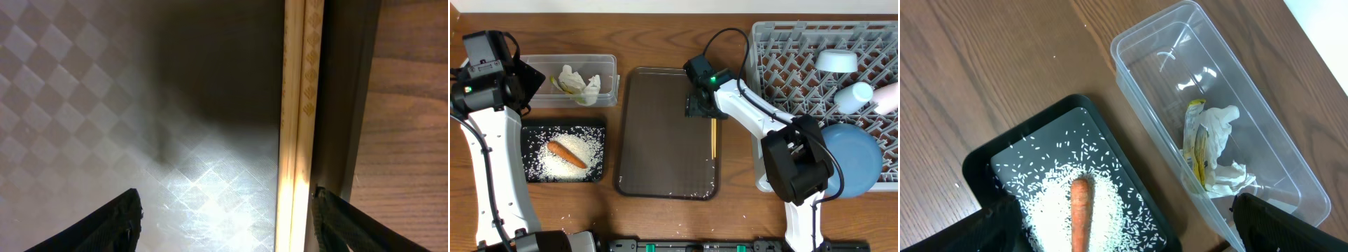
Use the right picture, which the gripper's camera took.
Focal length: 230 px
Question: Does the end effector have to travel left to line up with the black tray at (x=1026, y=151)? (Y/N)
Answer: Y.

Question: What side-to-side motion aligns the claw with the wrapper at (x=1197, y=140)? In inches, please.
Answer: Estimate: 3.8 in to the right.

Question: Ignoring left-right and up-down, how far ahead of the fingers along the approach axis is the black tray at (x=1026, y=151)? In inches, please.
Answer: 8.3 in forward.

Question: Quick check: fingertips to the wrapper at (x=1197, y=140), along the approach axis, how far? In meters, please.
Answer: About 0.192 m, forward only.

